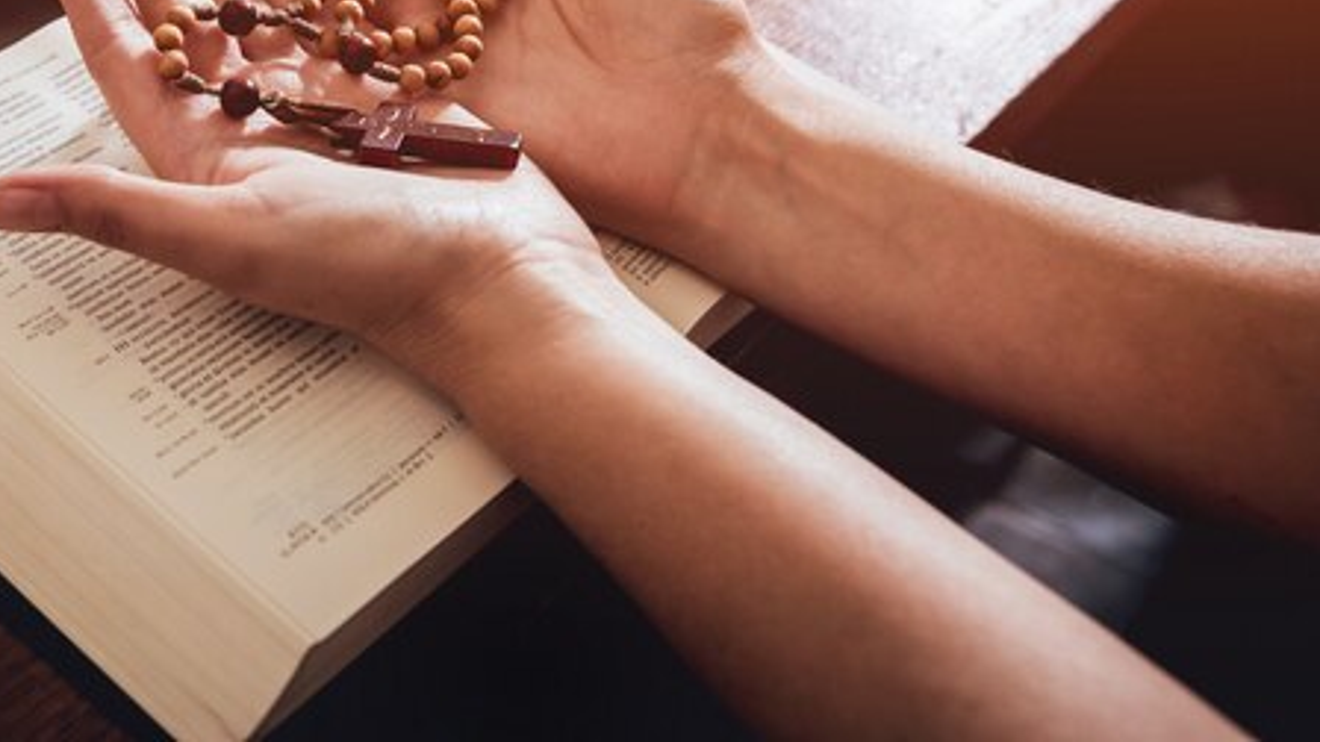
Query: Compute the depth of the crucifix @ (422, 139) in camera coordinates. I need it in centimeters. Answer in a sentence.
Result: The z-distance from the camera to the crucifix @ (422, 139) is 41.7 cm.
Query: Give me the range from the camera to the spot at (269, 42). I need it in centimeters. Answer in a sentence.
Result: From the viewpoint of this photo, the spot at (269, 42) is 46.1 cm away.
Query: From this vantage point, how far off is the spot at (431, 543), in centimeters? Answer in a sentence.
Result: In this image, the depth of the spot at (431, 543) is roughly 34.6 cm.
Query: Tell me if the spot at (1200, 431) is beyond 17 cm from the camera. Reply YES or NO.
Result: YES
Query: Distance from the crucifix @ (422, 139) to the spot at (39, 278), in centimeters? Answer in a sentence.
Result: The spot at (39, 278) and the crucifix @ (422, 139) are 9.3 cm apart.
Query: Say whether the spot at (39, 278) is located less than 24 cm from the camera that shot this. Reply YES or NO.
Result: NO
